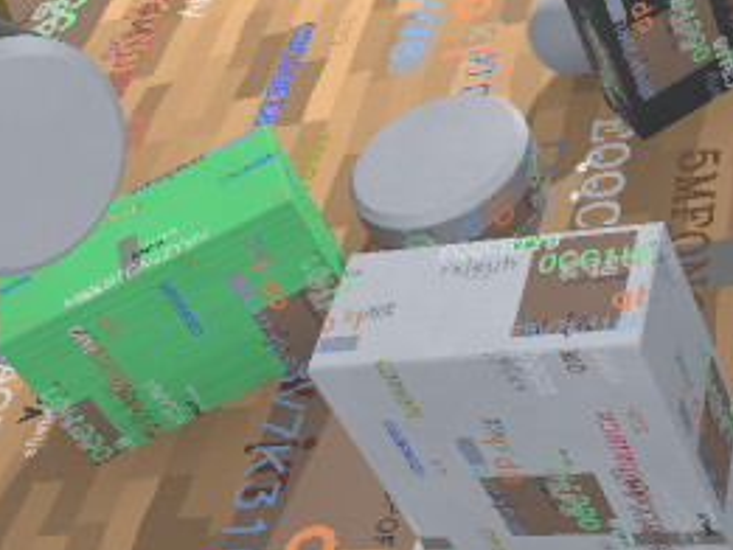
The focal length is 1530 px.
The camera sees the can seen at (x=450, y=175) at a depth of 65.4 cm.
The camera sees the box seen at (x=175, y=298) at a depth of 62.8 cm.
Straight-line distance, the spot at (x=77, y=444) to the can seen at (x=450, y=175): 20.3 cm.
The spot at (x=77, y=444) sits 68.8 cm from the camera.
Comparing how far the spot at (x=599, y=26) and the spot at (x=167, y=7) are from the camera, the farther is the spot at (x=167, y=7).
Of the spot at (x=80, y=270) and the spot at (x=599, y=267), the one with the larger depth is the spot at (x=80, y=270).
